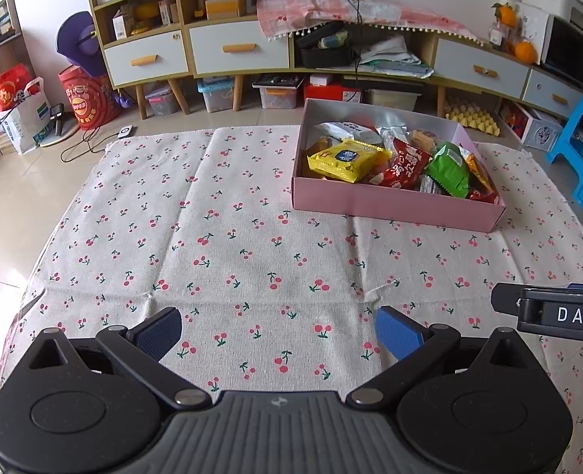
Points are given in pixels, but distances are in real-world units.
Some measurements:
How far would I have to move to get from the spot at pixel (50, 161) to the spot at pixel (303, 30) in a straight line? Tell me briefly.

roughly 49.7 inches

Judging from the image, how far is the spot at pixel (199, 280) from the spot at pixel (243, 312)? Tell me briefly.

Just about 2.2 inches.

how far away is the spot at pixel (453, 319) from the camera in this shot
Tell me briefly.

The spot at pixel (453, 319) sits about 9.6 inches away.

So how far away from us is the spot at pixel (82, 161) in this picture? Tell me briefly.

Around 39.7 inches.

